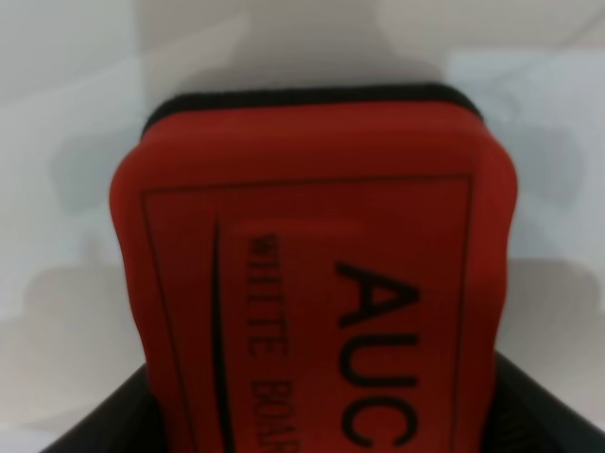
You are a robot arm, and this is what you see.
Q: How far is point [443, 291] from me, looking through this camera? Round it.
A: about 8cm
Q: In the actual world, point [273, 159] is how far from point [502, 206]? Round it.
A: about 3cm
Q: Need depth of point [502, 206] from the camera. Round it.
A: about 8cm
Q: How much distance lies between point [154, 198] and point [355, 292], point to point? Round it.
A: about 3cm
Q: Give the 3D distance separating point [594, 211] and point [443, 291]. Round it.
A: about 3cm
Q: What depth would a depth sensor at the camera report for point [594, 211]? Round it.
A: about 9cm
